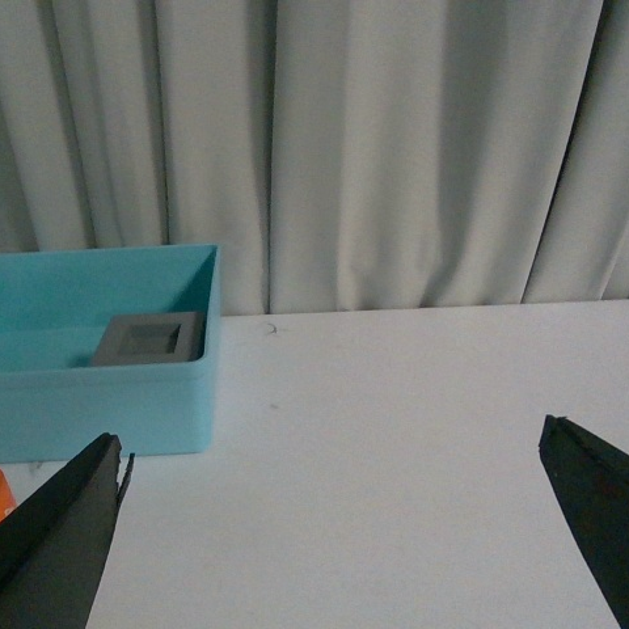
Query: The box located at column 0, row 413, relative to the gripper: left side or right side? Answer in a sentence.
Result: The box located at column 0, row 413 is positioned to the gripper's left.
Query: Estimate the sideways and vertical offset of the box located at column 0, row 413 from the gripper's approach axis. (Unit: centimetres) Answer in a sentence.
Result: To line the gripper up with the box located at column 0, row 413 in its own frame, it should move 22.1 centimetres left and 20.0 centimetres down.
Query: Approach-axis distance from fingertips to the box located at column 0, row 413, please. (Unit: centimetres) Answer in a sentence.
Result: The along-axis distance from the fingertips to the box located at column 0, row 413 works out to 24.3 centimetres.
